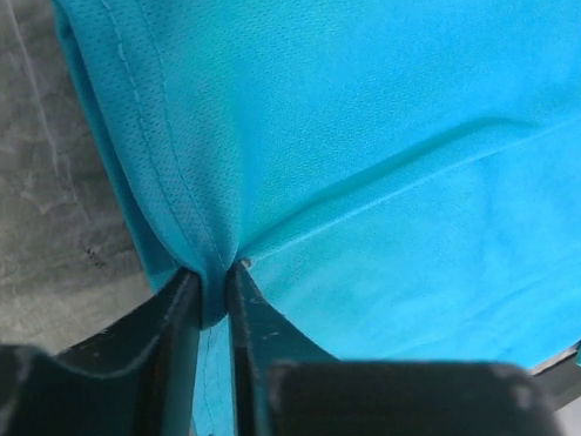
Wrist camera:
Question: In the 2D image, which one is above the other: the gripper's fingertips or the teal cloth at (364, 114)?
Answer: The teal cloth at (364, 114).

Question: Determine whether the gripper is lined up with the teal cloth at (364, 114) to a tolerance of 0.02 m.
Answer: No.

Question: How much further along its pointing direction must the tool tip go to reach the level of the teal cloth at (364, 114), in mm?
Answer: 47 mm.

